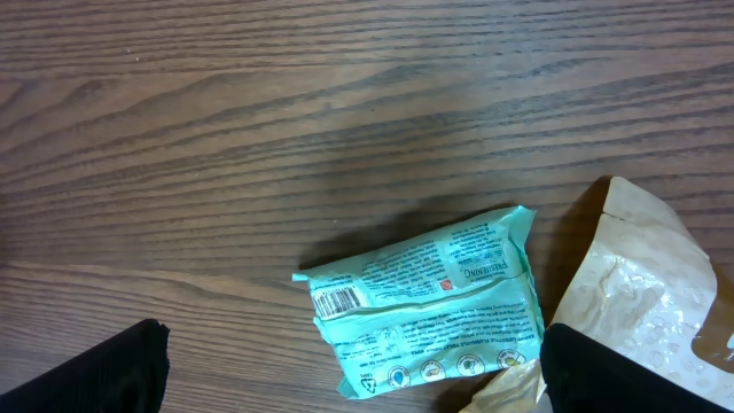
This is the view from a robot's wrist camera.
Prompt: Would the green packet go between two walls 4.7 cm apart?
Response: No.

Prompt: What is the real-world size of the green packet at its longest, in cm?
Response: About 10.8 cm.

